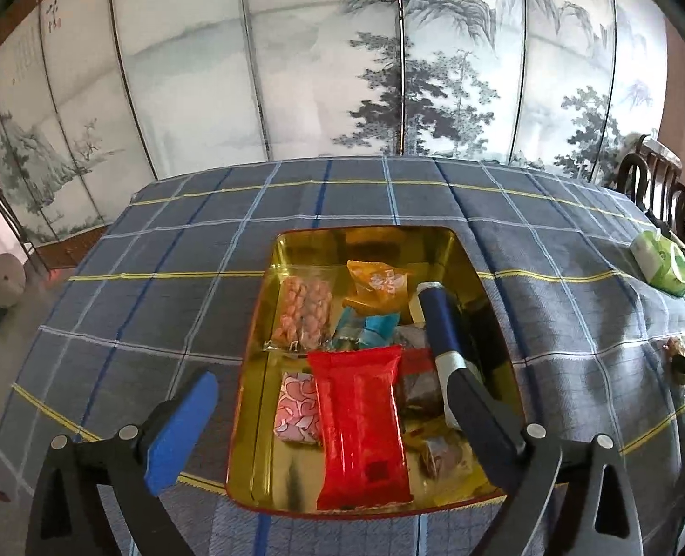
The distance from the camera to the tin seen at (x=259, y=327) minus the distance to the red packet seen at (x=361, y=420) comes out to 4.3 centimetres.
In this photo, of the point at (x=437, y=442) and the point at (x=282, y=212), the more distant one is the point at (x=282, y=212).
The point at (x=377, y=223) has a depth from the camera of 36.1 centimetres.
